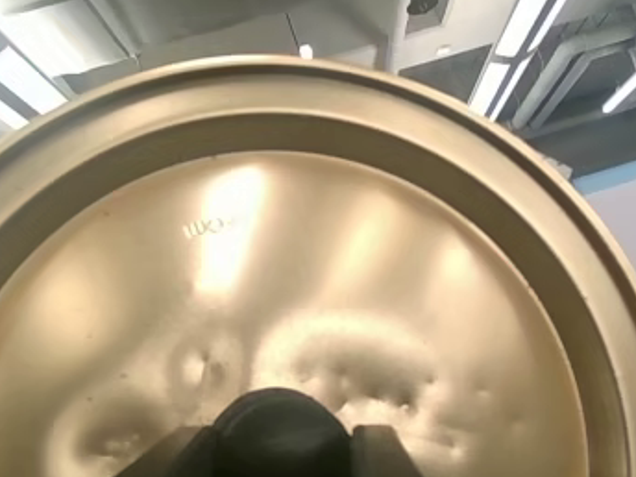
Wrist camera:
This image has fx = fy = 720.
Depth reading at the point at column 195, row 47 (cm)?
307
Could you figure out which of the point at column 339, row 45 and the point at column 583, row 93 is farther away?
point at column 583, row 93
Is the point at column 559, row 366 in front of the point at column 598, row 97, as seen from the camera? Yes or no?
Yes
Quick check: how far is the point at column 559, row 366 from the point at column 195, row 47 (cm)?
307
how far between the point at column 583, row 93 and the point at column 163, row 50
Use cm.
339
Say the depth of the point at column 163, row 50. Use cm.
296
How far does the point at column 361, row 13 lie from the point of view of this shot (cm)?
381
